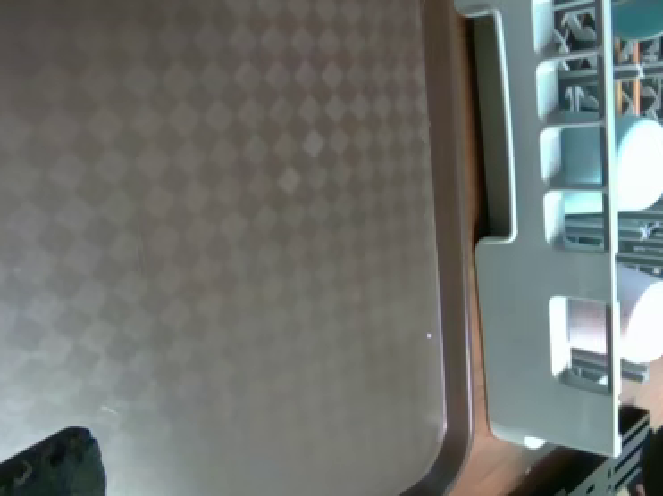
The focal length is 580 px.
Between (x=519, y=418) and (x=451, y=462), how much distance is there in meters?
0.063

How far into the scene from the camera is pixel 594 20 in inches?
12.51

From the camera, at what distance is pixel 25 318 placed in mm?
236

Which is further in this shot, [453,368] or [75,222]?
[453,368]

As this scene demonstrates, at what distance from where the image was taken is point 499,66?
361 mm

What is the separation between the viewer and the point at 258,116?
29.2 centimetres

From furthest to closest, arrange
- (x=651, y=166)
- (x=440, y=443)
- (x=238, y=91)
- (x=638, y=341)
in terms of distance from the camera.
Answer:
1. (x=440, y=443)
2. (x=638, y=341)
3. (x=651, y=166)
4. (x=238, y=91)

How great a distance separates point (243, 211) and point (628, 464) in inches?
19.26

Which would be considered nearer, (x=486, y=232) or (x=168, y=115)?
(x=168, y=115)

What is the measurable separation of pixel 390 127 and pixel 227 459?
20.7 centimetres

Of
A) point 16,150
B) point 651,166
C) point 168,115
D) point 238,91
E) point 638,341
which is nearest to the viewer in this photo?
point 16,150

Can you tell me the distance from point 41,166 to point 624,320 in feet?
1.116

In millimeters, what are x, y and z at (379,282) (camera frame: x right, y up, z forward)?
(30, -21, 354)

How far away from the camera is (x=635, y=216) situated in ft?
1.753

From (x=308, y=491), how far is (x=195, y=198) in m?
0.181

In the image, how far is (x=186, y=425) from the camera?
11.17 inches

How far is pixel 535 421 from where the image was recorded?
0.410 m

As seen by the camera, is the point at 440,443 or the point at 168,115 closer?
the point at 168,115

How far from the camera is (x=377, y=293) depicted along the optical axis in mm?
354

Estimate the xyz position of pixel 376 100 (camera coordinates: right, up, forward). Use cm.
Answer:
(2.6, 8.6, 33.8)

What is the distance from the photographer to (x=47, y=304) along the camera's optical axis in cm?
24.1

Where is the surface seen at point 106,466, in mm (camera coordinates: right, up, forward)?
(-99, -97, 262)

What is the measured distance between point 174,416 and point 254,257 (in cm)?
8.5
